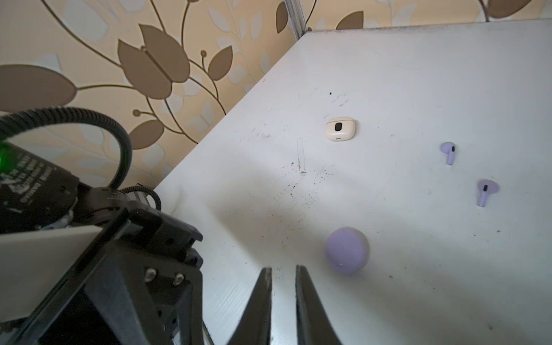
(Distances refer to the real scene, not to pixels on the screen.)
* **the spot at (339, 160) to the spot at (459, 24) straight line:** 404 mm.
* **the spot at (323, 93) to the spot at (82, 89) straight line:** 525 mm.
* **the spot at (471, 40) to the spot at (289, 108) straight line:** 374 mm.
* **farther target (the spot at (471, 40), the spot at (505, 251)):** The spot at (471, 40).
* **greater camera distance (the spot at (339, 160), the spot at (82, 89)):** The spot at (82, 89).
* **the spot at (459, 24) camera depth:** 419 mm.
* **camera-to-spot at (323, 93) distance:** 458 mm.
* **camera depth of the spot at (289, 108):** 476 mm.
